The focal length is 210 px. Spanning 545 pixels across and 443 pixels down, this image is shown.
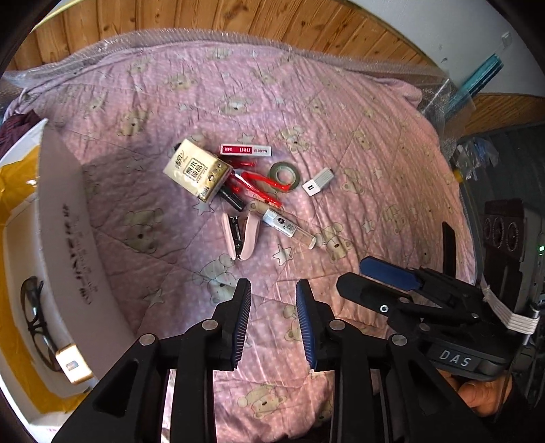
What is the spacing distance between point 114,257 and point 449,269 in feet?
2.388

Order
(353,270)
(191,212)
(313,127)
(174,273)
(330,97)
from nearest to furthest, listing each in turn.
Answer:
(174,273)
(191,212)
(353,270)
(313,127)
(330,97)

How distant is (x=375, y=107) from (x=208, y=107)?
471 millimetres

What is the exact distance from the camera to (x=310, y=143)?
1.150 feet

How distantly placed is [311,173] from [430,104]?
83.5 centimetres

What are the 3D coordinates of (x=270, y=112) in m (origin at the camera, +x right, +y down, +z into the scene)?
(-0.004, -0.214, 0.337)

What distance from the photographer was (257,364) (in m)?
0.235

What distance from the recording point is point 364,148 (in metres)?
0.401

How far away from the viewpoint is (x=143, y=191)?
240 millimetres

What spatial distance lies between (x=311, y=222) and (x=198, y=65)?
1.306ft

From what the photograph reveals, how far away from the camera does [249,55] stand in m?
0.369

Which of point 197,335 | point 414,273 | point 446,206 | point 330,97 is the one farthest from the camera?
point 446,206

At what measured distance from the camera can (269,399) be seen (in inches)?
8.87

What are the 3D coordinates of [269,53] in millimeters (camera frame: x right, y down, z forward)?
(-7, -452, 390)

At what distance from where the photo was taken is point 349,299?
0.443 ft

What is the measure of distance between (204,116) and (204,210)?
6.66 inches

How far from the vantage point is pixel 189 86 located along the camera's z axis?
30.1 centimetres

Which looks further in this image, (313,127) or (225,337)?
(313,127)

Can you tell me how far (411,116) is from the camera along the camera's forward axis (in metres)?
0.536

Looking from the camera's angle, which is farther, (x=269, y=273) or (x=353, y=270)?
(x=353, y=270)

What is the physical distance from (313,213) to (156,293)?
24.7cm

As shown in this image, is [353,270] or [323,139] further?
[323,139]

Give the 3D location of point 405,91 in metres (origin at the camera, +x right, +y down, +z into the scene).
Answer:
(0.516, -0.542, 0.550)
